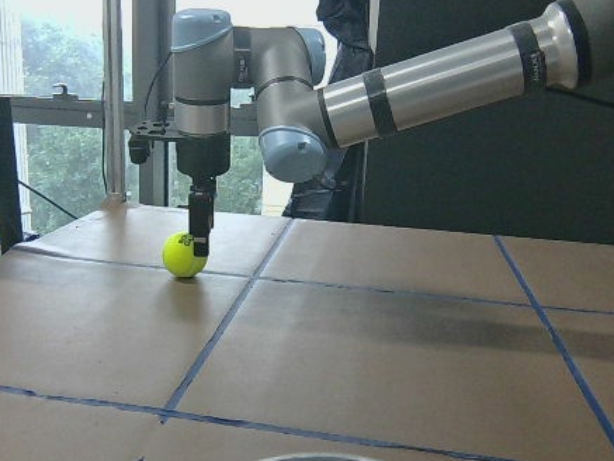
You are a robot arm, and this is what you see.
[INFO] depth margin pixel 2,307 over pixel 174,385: 17 cm.
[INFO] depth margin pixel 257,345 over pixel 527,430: 14 cm.
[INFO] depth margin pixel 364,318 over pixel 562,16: 21 cm.
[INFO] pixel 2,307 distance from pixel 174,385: 31 cm.
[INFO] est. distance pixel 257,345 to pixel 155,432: 21 cm.
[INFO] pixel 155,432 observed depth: 55 cm.
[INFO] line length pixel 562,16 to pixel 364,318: 41 cm.
